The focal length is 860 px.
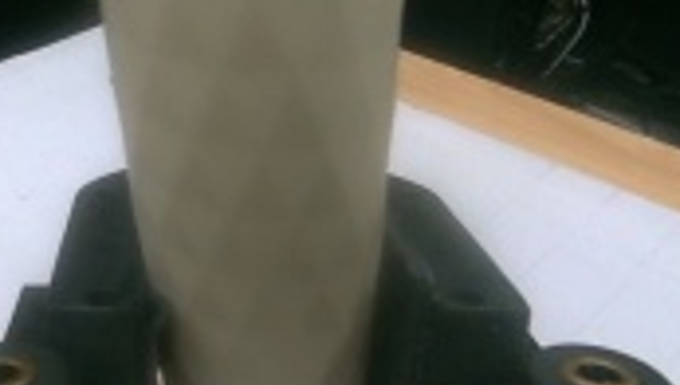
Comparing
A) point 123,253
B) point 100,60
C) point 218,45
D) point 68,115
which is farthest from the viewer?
point 100,60

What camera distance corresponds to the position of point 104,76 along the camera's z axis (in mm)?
467

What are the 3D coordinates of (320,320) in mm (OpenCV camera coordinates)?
(-2, 12, 82)

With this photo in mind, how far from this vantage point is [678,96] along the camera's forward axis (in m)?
1.874

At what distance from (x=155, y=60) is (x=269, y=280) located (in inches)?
0.90

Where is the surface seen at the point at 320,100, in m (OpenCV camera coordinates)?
(-0.002, -0.007, 0.069)

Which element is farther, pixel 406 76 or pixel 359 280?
pixel 406 76

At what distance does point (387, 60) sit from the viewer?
0.237ft

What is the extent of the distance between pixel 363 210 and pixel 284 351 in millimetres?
16

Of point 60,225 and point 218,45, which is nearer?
point 218,45

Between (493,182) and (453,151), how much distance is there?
29mm

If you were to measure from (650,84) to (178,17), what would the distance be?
197.0cm

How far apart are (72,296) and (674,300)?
317 millimetres

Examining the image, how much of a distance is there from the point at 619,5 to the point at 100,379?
6.490ft

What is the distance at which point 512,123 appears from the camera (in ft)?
1.646

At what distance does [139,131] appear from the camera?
7.3cm

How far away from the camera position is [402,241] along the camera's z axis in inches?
3.53

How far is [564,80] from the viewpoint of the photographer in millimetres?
1926

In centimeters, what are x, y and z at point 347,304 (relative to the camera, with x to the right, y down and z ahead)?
(0.0, 1.1, 8.4)

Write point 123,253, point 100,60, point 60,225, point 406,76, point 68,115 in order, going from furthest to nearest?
1. point 406,76
2. point 100,60
3. point 68,115
4. point 60,225
5. point 123,253

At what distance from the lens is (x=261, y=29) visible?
63mm

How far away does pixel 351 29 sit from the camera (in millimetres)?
67

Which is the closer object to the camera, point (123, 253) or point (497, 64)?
point (123, 253)
